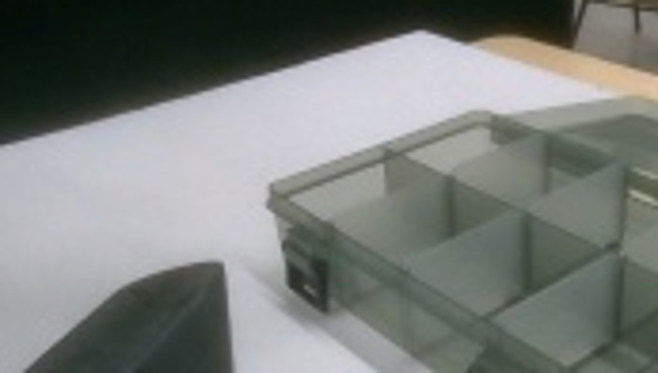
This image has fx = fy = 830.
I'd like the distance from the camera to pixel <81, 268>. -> 0.407 metres
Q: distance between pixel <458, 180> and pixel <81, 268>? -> 0.182 metres
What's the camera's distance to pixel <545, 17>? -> 1.340 metres
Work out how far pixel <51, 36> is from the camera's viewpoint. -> 0.858 metres
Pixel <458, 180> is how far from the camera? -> 0.355 metres
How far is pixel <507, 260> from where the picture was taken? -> 0.326 metres
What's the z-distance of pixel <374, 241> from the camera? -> 0.350 metres
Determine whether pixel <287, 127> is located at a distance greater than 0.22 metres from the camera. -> yes
